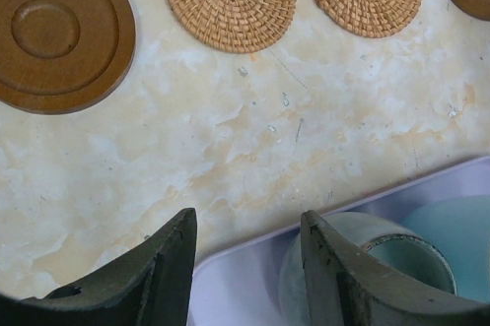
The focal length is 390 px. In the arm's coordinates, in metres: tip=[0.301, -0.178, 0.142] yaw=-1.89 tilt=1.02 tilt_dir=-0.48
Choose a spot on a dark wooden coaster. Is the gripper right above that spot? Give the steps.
Dark wooden coaster: at (42, 32)
Where the gripper would land: (205, 221)
Gap right in the image ≈ -0.109 m
Gap up in the image ≈ 0.121 m
Image right, in the arm's axes = (cos(yaw), sin(yaw)) = (cos(-1.89), sin(-1.89)) = (-0.314, -0.949)
Image up, in the arm's axes = (-sin(yaw), cos(yaw)) = (0.949, -0.314)
Move = gap right * image right + gap up * image up = -0.109 * (-0.314, -0.949) + 0.121 * (0.949, -0.314) = (0.149, 0.065) m
New position = tip + move = (0.301, -0.178) + (0.149, 0.065) = (0.450, -0.113) m
Length of the move = sqrt(0.149^2 + 0.065^2) = 0.163 m
Lined up (within 0.02 m)? 0.163 >= 0.02, so no
